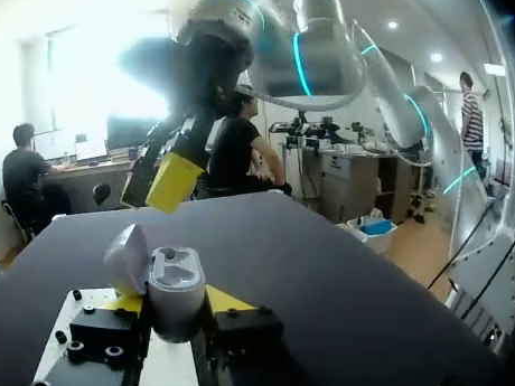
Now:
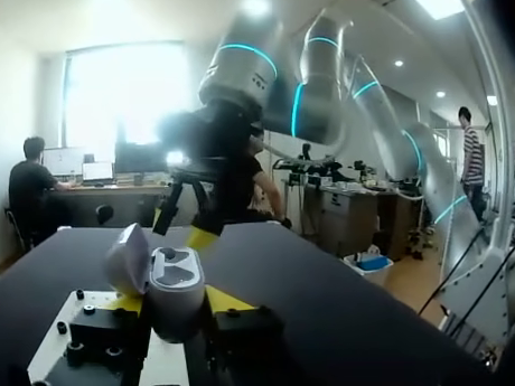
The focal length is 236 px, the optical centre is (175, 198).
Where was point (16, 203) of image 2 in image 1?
[11, 193]
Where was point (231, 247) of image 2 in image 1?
[234, 223]
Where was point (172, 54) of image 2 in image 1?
[156, 23]
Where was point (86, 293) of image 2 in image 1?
[84, 292]
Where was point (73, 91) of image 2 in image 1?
[57, 72]
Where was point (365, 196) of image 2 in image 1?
[365, 158]
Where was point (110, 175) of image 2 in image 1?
[104, 152]
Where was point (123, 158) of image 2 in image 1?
[116, 132]
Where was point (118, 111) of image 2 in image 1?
[105, 87]
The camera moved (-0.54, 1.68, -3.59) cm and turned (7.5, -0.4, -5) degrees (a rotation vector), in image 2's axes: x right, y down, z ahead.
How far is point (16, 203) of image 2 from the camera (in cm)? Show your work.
In image 1: (11, 193)
Lens distortion: too large to triangulate
Depth ~ 167.8 cm
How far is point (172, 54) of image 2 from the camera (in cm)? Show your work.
In image 1: (156, 23)
Lens distortion: too large to triangulate
Depth ~ 259.4 cm
